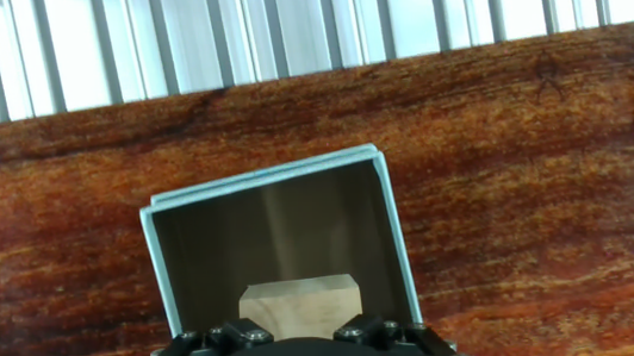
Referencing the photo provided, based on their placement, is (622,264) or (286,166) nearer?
(286,166)

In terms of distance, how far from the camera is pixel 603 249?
41.3cm

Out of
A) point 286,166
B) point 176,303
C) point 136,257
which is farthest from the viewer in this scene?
point 136,257

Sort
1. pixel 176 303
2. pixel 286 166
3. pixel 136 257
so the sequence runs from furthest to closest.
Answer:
pixel 136 257 → pixel 286 166 → pixel 176 303

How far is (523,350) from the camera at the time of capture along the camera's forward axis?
1.356 ft

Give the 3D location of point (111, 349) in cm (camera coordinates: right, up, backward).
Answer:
(-15.2, -12.7, -39.4)

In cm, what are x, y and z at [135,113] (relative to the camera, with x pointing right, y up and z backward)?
(-13.1, 4.6, -38.8)

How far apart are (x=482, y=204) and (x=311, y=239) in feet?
0.430

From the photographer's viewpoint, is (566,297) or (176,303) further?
(566,297)

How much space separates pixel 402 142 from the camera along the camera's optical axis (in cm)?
40.1

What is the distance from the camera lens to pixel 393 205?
1.065 ft

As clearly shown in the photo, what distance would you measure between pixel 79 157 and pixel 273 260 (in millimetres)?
158

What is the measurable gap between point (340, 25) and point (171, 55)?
125mm

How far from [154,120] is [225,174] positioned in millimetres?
64

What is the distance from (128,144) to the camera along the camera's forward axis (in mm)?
389

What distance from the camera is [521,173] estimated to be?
40.7 cm

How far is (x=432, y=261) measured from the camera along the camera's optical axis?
1.331 ft

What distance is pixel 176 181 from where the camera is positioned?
392 mm

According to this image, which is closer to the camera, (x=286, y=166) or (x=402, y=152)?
(x=286, y=166)

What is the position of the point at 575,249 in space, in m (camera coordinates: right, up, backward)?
(0.196, -0.054, -0.413)

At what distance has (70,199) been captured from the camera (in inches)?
15.26
